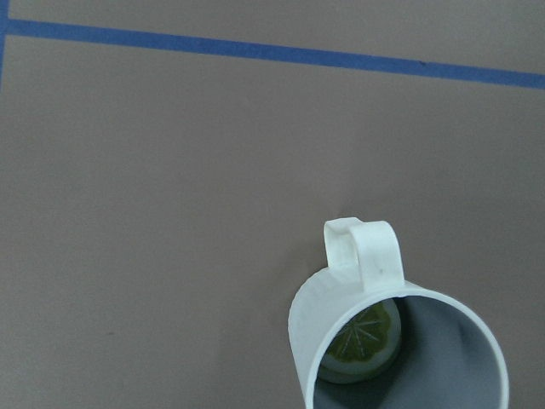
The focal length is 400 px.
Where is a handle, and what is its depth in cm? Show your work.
Pixel: (366, 246)
Opposite edges: (359, 220), (367, 289)
Apparent span = √((367 − 359)² + (289 − 220)²) = 69 px
Physical span ≈ 3.0 cm
Depth = focal length × physical span ÷ apparent span = 400 × 3.0 ÷ 69 = 17.4 cm
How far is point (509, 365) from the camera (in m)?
0.258
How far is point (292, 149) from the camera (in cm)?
25.0
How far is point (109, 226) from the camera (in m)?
0.243
